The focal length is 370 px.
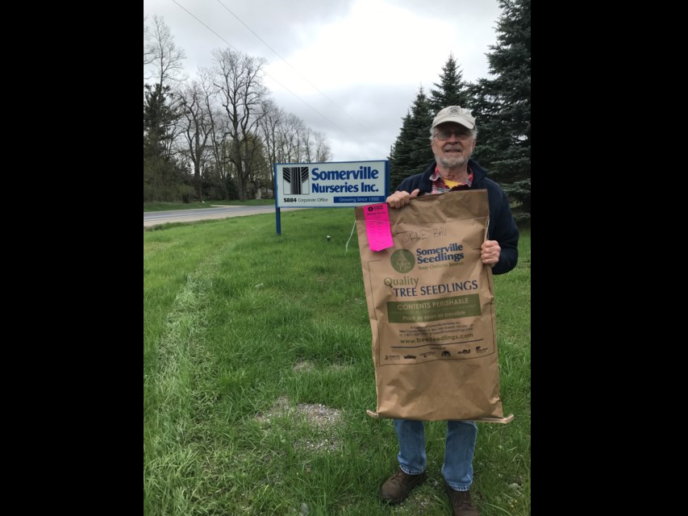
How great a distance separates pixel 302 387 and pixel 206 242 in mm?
7538

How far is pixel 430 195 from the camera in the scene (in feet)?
5.13

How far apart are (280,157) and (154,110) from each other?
23073 millimetres

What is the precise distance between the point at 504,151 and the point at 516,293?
6492 mm

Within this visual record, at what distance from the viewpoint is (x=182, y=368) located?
2.85m

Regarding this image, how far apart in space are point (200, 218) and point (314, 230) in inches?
423

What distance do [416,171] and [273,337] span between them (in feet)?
64.7

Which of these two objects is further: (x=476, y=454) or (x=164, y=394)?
(x=164, y=394)

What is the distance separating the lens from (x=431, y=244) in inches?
62.2

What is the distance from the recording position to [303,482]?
6.20 feet

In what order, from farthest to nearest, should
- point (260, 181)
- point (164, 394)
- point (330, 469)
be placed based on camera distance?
point (260, 181)
point (164, 394)
point (330, 469)

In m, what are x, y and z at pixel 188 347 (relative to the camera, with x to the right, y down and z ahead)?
(-1.39, 0.80, 3.26)

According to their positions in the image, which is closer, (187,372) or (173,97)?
(187,372)

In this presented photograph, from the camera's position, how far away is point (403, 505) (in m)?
1.80

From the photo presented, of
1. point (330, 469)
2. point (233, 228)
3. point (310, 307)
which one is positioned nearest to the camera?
point (330, 469)

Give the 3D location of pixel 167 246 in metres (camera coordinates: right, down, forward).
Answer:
(-4.30, -0.28, 8.88)

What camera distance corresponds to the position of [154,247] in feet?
29.0

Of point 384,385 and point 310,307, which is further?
point 310,307

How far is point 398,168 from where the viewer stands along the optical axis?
24.0 metres

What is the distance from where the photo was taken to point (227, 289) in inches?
189

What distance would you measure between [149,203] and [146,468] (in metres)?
28.6

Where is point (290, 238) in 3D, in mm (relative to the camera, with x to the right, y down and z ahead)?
(-1338, -496, 9227)

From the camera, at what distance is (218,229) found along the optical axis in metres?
12.5
